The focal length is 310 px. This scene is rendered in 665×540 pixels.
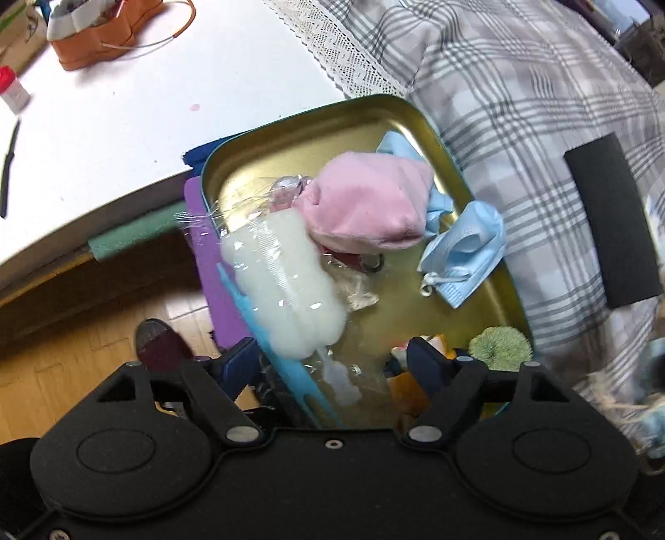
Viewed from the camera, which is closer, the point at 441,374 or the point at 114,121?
the point at 441,374

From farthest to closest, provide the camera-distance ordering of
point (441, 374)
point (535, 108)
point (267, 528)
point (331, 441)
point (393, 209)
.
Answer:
point (535, 108) → point (393, 209) → point (441, 374) → point (331, 441) → point (267, 528)

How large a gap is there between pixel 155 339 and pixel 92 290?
0.168m

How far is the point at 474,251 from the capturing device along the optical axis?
0.696 feet

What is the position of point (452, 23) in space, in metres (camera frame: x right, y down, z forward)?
(0.128, -0.271, 0.240)

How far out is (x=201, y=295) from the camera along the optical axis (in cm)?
50.2

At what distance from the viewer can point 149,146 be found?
9.71 inches

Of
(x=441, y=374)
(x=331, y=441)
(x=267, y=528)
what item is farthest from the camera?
(x=441, y=374)

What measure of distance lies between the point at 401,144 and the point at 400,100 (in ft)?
0.177

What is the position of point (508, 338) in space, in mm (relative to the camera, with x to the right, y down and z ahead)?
(144, 57, 227)

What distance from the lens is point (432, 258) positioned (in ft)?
0.744

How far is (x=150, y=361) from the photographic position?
16.50 inches

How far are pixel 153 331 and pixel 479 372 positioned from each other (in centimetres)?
49.9

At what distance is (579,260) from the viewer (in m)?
0.222

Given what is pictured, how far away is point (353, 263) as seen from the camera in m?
0.215

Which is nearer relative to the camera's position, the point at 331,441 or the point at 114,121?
the point at 331,441

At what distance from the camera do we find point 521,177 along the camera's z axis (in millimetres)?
238

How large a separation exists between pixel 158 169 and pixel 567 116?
447 millimetres

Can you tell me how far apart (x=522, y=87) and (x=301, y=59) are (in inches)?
9.87

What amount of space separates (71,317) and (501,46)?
0.794 meters

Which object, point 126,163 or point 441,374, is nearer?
point 441,374

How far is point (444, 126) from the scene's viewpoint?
26.4 centimetres

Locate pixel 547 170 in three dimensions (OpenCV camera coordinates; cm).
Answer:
(19.6, -9.3, 22.8)
